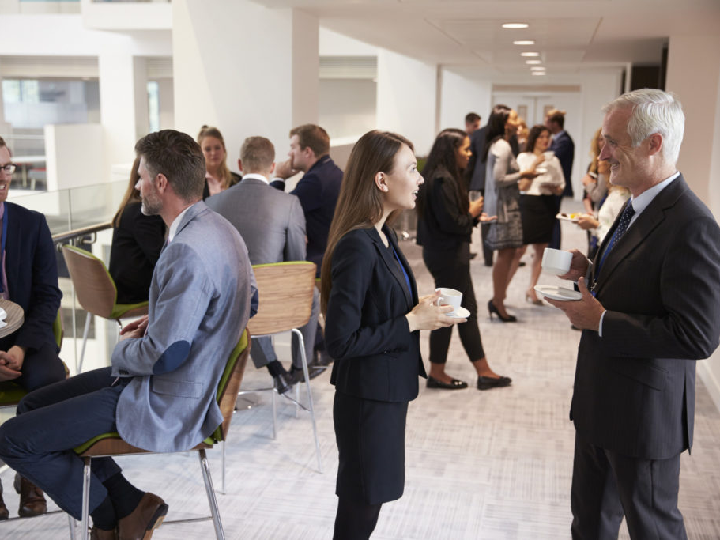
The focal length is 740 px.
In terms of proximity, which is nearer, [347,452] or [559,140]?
[347,452]

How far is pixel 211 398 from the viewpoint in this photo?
227cm

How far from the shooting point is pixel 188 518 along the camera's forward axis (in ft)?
9.71

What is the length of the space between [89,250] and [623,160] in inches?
148

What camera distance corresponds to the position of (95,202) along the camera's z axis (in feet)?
15.0

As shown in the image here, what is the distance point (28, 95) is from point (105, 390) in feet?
70.3

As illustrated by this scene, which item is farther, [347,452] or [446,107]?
[446,107]

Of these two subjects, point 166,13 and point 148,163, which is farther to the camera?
point 166,13

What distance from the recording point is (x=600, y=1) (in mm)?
4280

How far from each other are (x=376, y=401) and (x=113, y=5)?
14.2 m

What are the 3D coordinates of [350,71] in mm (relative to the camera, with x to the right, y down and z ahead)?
(-186, -3878, 14522)

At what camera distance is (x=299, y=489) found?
320 cm

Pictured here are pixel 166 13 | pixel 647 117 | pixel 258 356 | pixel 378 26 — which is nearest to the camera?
pixel 647 117

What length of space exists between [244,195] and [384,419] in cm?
213

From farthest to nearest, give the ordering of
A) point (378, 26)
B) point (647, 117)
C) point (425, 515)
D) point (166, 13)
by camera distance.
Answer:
point (166, 13) > point (378, 26) > point (425, 515) > point (647, 117)

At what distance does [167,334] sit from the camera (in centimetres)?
211

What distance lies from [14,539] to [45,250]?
1.10 meters

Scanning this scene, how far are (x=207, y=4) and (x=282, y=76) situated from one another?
0.69 meters

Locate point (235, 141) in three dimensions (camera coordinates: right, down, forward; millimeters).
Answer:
(-832, -864, 4972)

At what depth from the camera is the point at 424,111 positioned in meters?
11.4

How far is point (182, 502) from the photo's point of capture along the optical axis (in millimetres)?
3057

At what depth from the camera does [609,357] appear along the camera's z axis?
80.2 inches

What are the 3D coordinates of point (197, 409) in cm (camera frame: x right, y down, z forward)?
(-49, 42, 225)
